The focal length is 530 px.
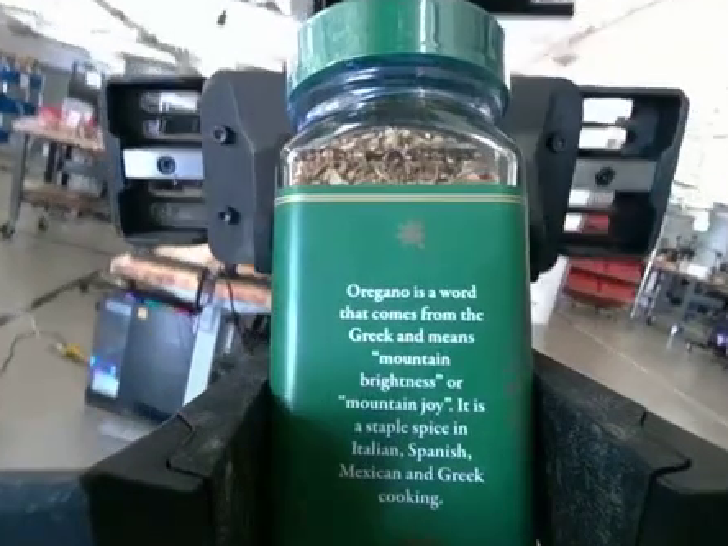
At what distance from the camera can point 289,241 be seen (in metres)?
0.086

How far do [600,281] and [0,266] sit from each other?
15.275ft

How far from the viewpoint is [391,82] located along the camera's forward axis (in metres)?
0.093

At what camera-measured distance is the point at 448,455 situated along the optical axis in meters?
0.079

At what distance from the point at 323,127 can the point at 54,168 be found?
5099mm

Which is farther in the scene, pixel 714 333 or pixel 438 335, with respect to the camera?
pixel 714 333

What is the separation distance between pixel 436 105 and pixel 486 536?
69mm

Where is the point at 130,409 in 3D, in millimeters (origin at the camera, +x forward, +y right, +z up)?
(2256, -1020, -594)

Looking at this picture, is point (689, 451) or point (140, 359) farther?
point (140, 359)

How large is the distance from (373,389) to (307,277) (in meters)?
0.020

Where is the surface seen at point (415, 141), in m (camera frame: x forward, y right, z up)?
(0.088, 0.008, 0.022)

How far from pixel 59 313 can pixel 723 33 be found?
15.434 ft

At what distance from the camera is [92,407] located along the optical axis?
7.374 ft

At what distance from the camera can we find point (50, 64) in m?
4.279

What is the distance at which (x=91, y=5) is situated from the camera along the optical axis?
13.787 feet

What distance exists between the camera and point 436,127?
0.089 metres

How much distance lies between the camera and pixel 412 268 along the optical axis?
8.4 cm

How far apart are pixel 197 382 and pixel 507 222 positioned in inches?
87.33

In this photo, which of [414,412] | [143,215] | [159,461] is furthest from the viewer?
[143,215]

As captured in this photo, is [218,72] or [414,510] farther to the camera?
[218,72]

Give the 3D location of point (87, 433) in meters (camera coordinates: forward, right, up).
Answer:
(2.061, -1.109, -0.645)

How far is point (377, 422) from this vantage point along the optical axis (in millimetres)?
79

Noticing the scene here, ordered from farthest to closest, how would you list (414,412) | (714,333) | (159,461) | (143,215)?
(714,333) > (143,215) > (414,412) > (159,461)
